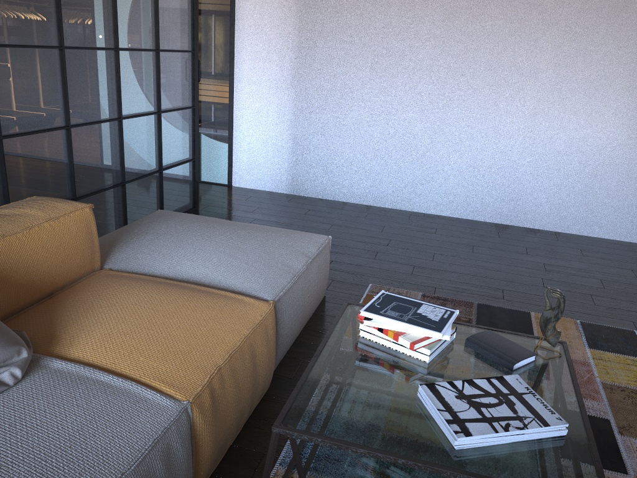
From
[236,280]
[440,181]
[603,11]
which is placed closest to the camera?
[236,280]

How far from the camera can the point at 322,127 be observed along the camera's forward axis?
15.7 ft

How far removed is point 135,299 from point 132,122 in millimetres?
1719

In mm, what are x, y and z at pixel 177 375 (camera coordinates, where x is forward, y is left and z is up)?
(1554, 397, -375)

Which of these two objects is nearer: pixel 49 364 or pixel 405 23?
pixel 49 364

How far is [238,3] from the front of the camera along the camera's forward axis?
4.65 metres

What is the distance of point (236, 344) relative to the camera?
1.77 m

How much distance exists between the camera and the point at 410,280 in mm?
3308

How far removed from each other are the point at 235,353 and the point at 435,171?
3.27 m

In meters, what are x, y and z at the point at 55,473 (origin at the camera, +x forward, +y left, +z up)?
(1.16, 0.55, -0.49)

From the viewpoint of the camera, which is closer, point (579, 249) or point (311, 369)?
point (311, 369)

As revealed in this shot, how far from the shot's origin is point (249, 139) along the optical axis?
197 inches

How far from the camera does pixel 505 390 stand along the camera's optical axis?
1.48 meters

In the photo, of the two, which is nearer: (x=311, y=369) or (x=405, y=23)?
(x=311, y=369)

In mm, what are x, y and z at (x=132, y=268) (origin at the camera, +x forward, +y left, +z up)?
(2297, 773, -108)

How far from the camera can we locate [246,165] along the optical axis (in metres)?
5.08

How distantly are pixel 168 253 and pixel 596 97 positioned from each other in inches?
135

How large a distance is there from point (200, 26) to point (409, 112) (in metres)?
1.98

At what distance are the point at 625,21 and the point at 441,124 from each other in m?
1.44

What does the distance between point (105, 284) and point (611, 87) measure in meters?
3.82

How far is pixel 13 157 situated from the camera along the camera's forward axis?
2.46 metres

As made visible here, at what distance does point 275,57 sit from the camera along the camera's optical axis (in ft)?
15.4

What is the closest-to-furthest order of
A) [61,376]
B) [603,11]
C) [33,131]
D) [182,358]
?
[61,376] → [182,358] → [33,131] → [603,11]
